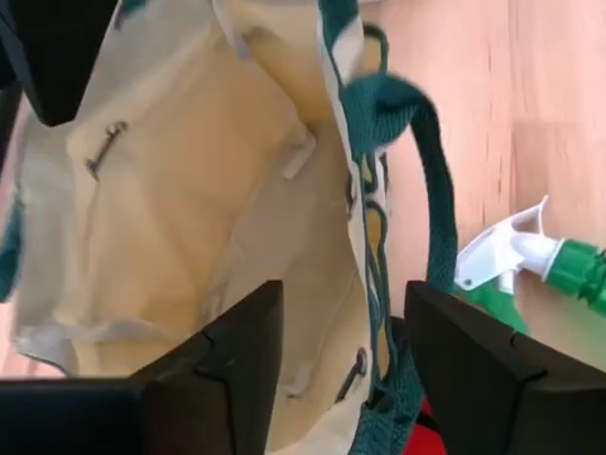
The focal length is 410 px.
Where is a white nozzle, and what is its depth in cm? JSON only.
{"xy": [506, 250], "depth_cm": 23.6}
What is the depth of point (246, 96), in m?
0.243
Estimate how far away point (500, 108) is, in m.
0.277
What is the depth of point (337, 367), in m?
0.249
